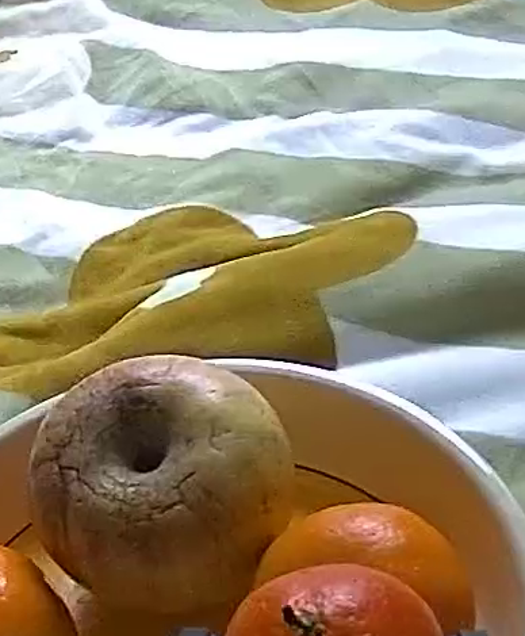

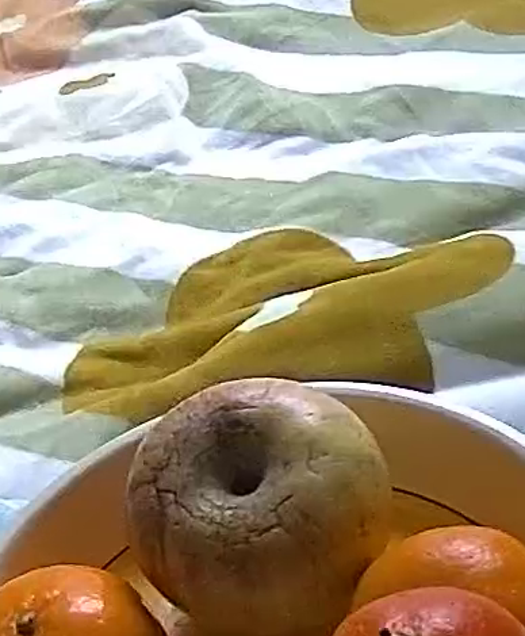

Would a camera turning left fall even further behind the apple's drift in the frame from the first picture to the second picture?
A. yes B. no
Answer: A. yes
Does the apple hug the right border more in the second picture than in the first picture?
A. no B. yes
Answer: B. yes
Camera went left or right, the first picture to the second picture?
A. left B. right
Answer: A. left
